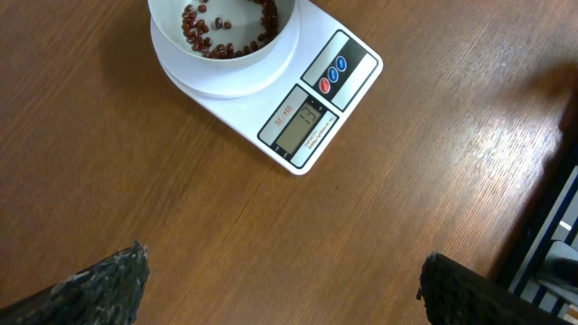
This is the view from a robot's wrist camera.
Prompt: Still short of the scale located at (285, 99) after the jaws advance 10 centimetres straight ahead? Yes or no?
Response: Yes.

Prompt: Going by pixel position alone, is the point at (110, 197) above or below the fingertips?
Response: Above.

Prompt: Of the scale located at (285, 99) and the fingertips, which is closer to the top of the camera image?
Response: The scale located at (285, 99).

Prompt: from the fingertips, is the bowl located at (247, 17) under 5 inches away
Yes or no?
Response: No.

